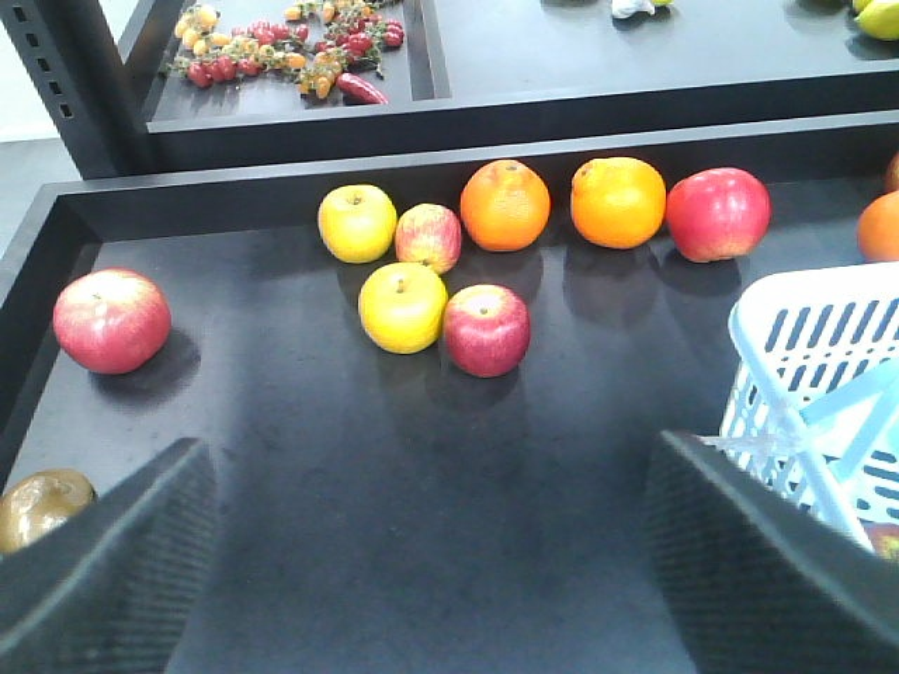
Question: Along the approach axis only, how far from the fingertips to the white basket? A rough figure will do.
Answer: about 235 mm

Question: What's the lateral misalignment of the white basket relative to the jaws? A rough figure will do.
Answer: right 214 mm

